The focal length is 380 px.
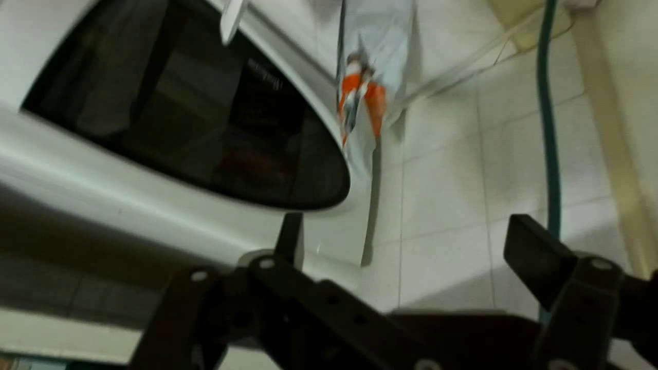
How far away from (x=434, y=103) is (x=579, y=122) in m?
0.180

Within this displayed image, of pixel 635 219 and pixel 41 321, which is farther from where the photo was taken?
pixel 635 219

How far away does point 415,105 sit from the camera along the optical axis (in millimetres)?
513

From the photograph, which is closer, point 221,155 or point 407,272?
point 221,155

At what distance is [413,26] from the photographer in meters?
0.401

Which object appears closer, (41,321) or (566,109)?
(41,321)

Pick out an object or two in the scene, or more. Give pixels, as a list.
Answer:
- cord (547, 128)

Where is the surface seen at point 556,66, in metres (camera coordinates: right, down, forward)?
(0.227, -0.121, 0.379)

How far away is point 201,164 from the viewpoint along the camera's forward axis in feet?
1.057

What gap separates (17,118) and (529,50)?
1.493 ft

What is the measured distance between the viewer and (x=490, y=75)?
17.31 inches

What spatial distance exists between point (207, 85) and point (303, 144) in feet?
0.392

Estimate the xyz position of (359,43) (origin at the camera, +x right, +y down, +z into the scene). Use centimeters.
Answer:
(2.5, -12.9, 34.1)

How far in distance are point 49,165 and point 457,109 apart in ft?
1.332

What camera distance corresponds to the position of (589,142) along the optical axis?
331 mm

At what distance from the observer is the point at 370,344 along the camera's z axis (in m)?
0.074

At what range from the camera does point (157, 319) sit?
90 millimetres

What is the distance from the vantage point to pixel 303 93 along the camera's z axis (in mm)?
450
